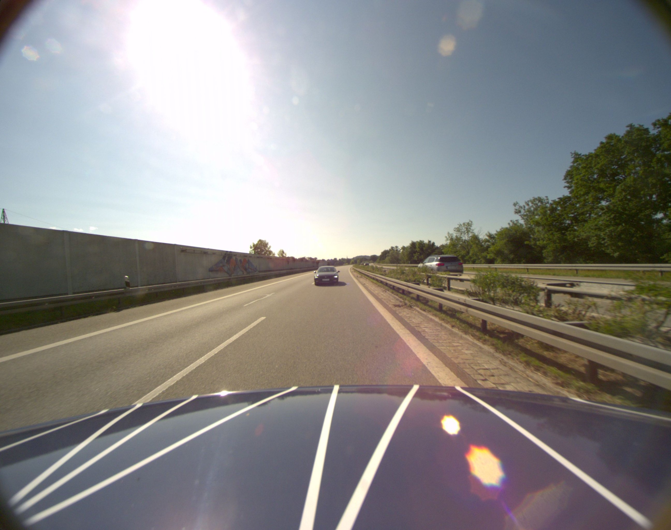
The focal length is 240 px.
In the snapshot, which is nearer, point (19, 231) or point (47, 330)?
point (47, 330)

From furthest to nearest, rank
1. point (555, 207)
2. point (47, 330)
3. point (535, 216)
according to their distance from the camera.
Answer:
1. point (535, 216)
2. point (555, 207)
3. point (47, 330)

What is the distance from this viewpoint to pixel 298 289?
15.9 meters

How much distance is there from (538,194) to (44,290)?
64715 mm

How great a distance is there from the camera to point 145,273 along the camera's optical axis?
13133 millimetres

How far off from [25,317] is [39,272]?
1680 mm

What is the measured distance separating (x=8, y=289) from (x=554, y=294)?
15.1 metres

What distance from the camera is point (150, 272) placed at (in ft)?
44.1

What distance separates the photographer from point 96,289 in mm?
10490

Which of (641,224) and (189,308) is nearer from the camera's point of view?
(189,308)

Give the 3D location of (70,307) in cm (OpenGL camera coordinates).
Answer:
(-874, -131, -774)

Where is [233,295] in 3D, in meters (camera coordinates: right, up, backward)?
(-6.05, -1.63, -13.74)

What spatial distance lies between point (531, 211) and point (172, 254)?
5925cm

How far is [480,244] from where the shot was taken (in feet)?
210

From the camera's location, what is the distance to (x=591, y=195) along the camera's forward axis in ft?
110

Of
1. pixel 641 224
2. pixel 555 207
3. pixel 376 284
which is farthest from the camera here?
pixel 555 207

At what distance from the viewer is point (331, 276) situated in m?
17.2

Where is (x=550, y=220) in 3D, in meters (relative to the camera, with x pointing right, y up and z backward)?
(36.09, 7.95, -39.80)

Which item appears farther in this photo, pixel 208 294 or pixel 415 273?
pixel 208 294

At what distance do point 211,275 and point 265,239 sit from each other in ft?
78.4

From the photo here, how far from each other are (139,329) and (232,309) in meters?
3.05

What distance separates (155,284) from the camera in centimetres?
1378

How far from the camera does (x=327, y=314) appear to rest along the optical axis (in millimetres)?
7754
